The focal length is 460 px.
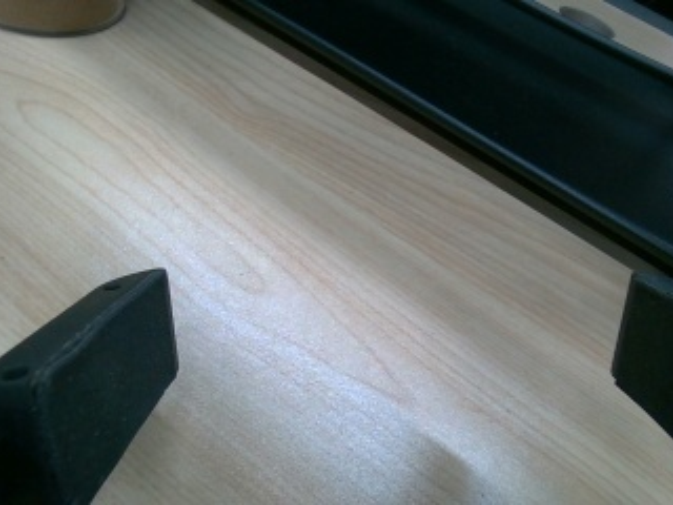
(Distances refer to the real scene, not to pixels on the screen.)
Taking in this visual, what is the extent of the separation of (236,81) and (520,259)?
7.19 inches

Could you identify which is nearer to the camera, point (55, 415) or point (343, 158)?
point (55, 415)

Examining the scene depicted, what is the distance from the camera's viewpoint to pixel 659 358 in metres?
0.083

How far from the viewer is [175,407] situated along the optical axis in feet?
0.491

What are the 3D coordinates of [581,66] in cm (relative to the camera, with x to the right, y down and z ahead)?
(18.9, -14.3, 34.3)

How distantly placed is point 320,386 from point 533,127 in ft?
0.663

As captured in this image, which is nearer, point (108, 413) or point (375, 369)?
point (108, 413)

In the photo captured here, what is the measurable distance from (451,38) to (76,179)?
0.253 metres

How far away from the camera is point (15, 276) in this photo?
165mm

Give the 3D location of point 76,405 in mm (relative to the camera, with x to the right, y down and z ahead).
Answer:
(-34, 20, 61)

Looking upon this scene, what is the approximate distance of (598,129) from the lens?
285 millimetres

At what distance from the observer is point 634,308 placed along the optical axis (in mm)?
89

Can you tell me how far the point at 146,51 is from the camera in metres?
0.260

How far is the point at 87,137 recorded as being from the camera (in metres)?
0.212

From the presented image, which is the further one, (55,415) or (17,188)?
(17,188)

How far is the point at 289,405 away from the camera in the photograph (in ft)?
0.518

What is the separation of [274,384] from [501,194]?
0.164 m
